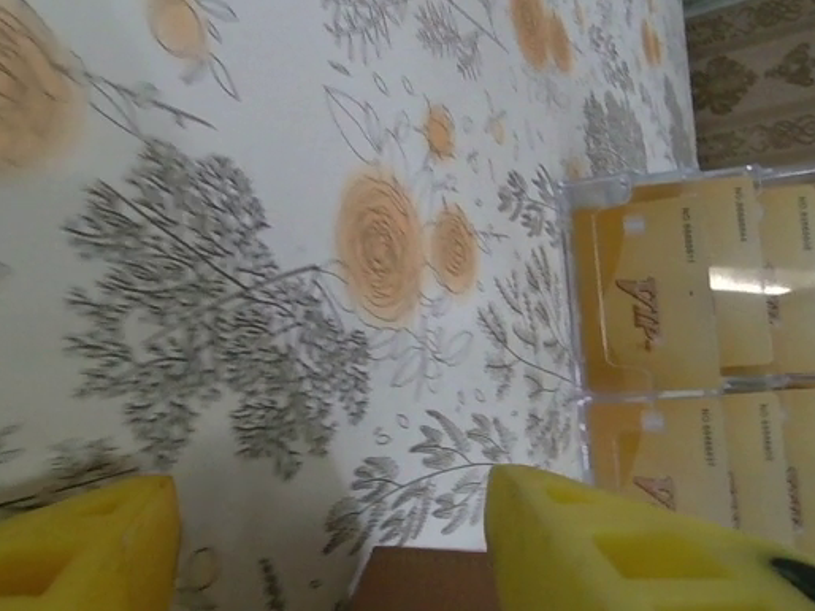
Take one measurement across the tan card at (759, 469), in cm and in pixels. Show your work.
Actual span: about 2.5 cm
Edge pixels: (732, 473), (787, 467)
Span in the image = sqrt((787 - 732)^2 + (473 - 467)^2) = 55 px
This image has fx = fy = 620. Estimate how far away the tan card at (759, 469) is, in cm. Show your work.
Distance = focal length * actual span / span in the image = 620 * 2.5 / 55 = 28.2 cm
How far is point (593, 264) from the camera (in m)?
0.284
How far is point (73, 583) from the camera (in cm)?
6.2
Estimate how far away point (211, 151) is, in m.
0.124
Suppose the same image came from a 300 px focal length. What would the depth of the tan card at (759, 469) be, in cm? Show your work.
Distance = focal length * actual span / span in the image = 300 * 2.5 / 55 = 13.6 cm
